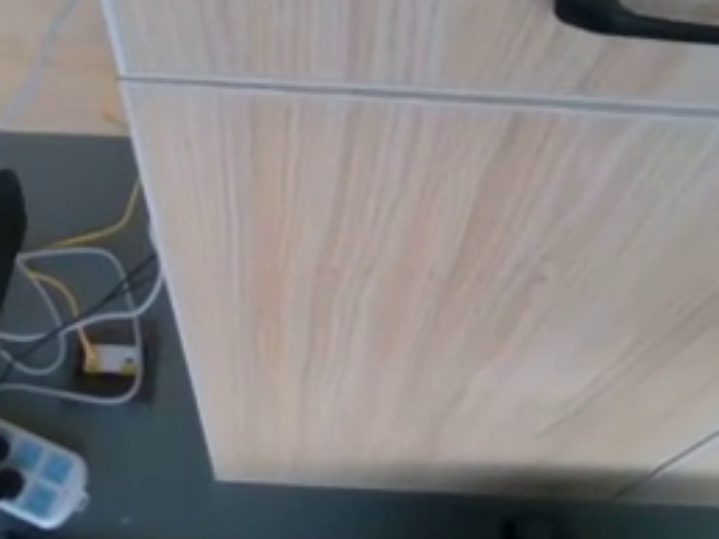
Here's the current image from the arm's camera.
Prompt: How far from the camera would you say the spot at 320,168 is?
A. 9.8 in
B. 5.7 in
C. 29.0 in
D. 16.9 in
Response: D

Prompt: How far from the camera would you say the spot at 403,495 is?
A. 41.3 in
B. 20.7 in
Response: A

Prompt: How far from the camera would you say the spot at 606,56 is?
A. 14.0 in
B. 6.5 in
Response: A

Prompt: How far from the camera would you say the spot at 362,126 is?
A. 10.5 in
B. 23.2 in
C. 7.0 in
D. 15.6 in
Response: D

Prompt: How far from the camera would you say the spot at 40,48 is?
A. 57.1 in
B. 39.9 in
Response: B

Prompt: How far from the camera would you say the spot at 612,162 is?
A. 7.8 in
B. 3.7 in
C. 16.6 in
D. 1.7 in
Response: C

